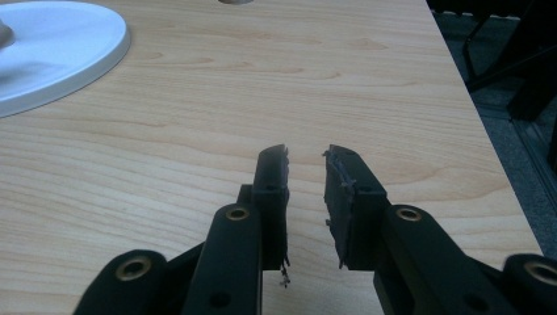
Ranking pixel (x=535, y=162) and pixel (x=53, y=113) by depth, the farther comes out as pixel (x=535, y=162).
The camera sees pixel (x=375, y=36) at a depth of 0.30 m.
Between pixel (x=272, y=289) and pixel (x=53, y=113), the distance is 0.21 m.
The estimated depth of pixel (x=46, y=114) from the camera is 0.21 m.
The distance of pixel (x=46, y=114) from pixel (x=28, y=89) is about 0.02 m.
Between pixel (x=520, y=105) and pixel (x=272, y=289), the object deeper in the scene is pixel (x=520, y=105).
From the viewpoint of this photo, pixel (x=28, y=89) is 0.21 m away.
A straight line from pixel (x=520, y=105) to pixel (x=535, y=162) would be 0.25 m long.
